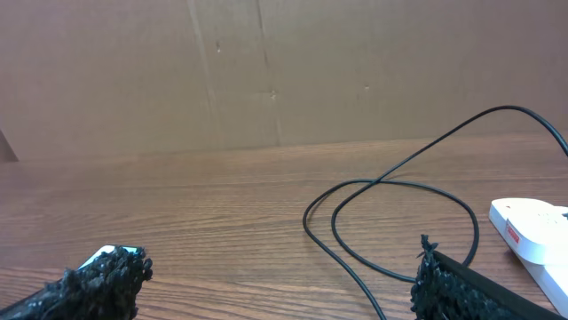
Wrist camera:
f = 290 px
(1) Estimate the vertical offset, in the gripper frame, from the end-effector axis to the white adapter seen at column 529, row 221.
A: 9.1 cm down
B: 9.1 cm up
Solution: A
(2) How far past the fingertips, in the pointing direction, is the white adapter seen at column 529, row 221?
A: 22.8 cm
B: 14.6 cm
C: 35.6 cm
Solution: B
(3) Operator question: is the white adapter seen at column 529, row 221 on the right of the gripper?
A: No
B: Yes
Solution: B
